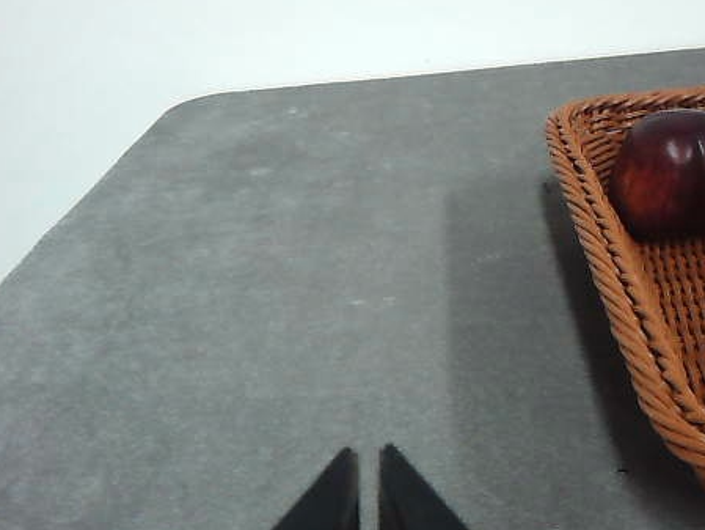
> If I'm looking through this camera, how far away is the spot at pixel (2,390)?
35.4cm
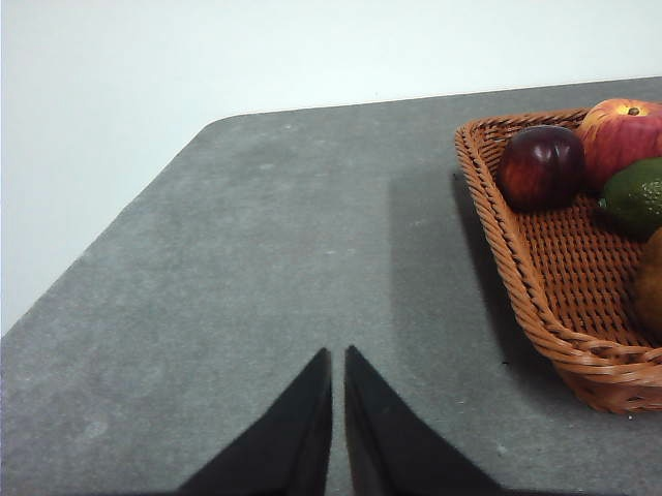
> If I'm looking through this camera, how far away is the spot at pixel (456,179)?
46.6cm
